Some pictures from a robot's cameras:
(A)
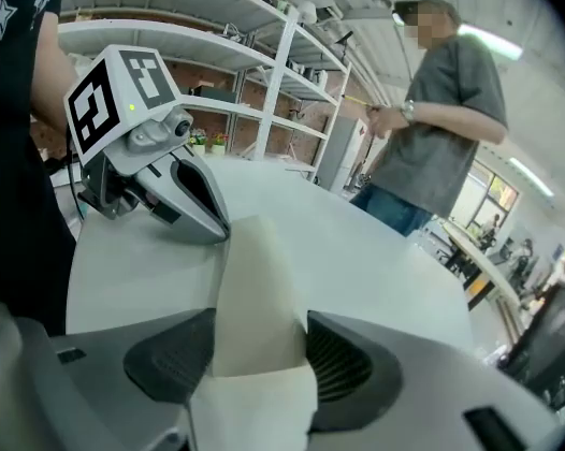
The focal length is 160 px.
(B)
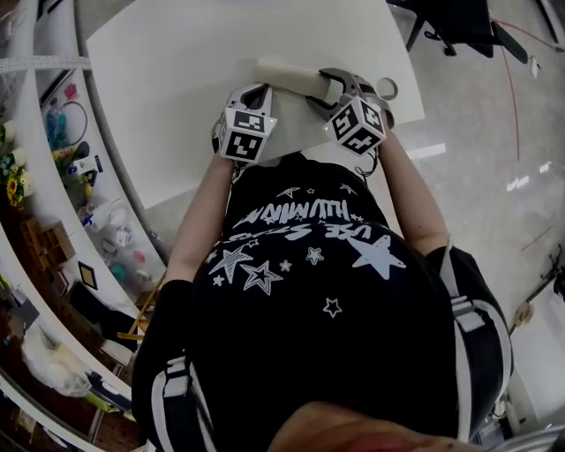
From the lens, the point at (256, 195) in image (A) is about 346 millimeters away.
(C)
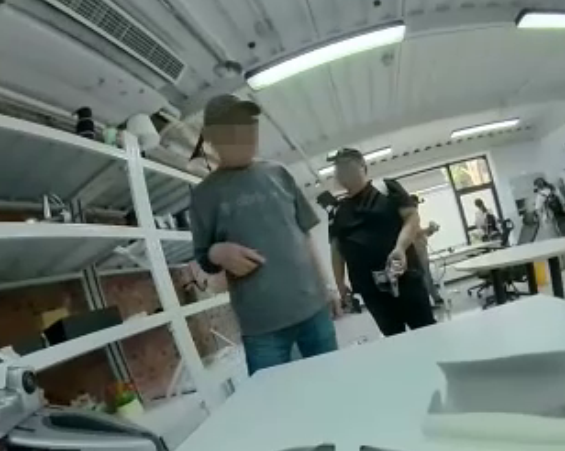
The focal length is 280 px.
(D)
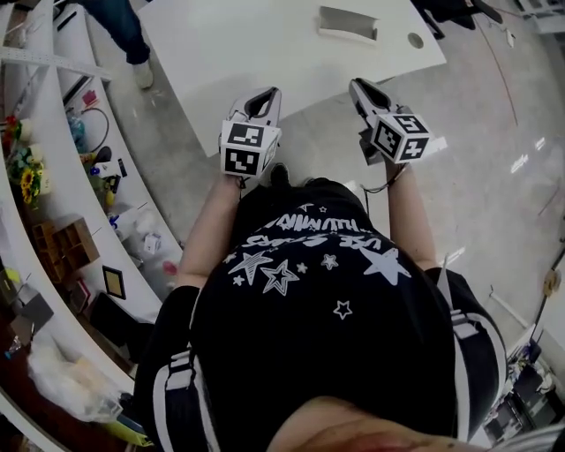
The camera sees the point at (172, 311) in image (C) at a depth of 1356 millimeters.
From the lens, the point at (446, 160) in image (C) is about 4906 millimeters away.
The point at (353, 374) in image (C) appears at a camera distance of 463 millimeters.
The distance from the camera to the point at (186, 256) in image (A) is 152 millimeters.
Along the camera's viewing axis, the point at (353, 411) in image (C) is 326 millimeters out.
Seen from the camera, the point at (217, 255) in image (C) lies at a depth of 958 millimeters.
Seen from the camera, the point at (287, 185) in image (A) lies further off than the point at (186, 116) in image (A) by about 358 millimeters.
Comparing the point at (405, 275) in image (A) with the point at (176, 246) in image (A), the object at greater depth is the point at (405, 275) in image (A).
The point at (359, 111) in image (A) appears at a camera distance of 3388 millimeters.
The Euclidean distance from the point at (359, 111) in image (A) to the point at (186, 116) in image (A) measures 4672 millimeters.
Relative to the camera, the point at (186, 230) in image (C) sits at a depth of 1952 millimeters.
